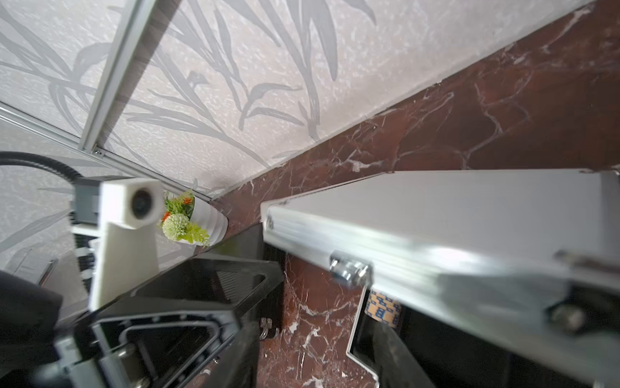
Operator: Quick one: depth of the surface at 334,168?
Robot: About 50.8 centimetres from the camera.
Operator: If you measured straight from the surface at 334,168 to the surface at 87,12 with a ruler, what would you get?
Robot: I'd say 50.3 centimetres.
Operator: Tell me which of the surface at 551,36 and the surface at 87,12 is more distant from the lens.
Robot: The surface at 87,12, I'd say.
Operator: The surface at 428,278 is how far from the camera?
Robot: It's 9.9 centimetres away.
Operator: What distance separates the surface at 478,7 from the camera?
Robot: 34.6 centimetres.
